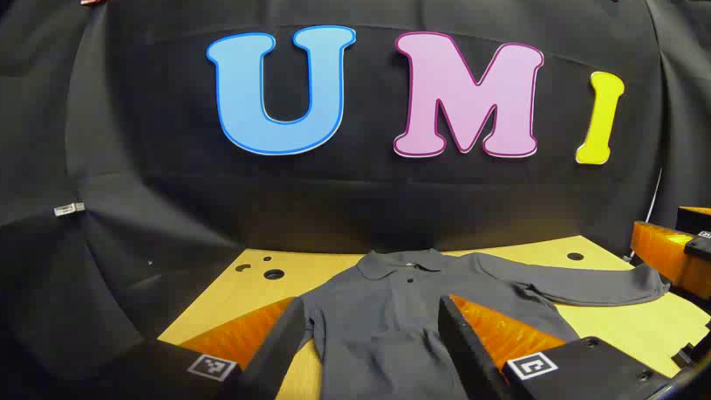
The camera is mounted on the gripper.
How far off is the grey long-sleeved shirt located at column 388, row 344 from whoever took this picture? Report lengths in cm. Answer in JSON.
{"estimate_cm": 39.8}
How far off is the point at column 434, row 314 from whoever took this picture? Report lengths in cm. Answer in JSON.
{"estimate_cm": 48.7}
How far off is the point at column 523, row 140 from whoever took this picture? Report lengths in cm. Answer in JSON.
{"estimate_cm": 55.7}
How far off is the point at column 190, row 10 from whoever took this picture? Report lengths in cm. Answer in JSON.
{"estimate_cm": 44.4}
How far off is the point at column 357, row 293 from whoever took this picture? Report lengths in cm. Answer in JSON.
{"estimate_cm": 59.3}
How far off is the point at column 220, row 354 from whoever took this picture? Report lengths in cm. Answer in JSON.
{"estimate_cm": 9.0}
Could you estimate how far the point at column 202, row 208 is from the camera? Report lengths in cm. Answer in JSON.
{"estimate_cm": 70.3}
